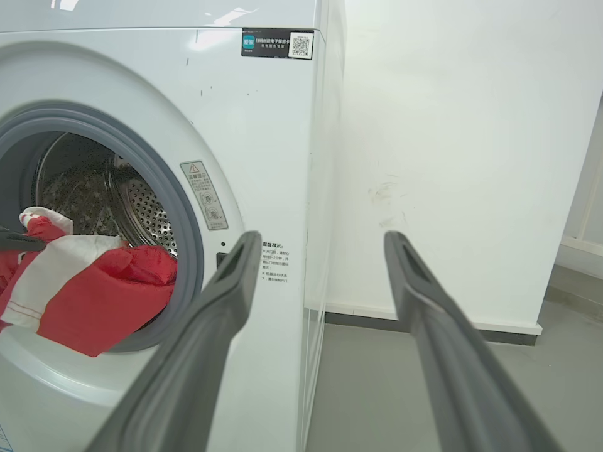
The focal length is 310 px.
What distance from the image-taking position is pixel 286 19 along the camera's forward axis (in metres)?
0.28

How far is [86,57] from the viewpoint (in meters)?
0.33

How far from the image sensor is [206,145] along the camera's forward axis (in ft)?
1.06

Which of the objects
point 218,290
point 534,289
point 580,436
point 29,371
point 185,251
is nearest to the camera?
point 218,290

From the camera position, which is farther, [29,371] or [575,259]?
[575,259]

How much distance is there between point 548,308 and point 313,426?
112.0 cm

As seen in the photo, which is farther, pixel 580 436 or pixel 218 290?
pixel 580 436

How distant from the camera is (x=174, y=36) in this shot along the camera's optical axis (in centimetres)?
29.6

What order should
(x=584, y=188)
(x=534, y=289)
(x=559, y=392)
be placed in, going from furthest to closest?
(x=584, y=188), (x=534, y=289), (x=559, y=392)

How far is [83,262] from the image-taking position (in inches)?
12.57

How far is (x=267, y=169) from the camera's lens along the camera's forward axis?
31.6cm

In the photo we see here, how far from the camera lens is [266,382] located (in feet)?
1.32

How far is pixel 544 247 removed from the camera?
0.88m

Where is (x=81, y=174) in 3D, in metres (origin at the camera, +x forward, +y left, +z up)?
(0.703, 0.490, 0.114)

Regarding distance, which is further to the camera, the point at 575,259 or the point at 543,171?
the point at 575,259

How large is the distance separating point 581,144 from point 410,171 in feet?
1.54

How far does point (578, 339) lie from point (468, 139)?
0.85 meters

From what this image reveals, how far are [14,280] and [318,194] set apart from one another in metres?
0.31

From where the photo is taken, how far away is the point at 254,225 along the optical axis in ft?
1.10

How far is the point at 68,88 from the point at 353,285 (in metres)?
0.88

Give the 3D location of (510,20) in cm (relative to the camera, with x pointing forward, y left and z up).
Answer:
(73.7, -53.4, 52.8)

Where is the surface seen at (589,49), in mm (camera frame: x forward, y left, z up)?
(721, -743, 458)

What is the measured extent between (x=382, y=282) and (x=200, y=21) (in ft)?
2.91
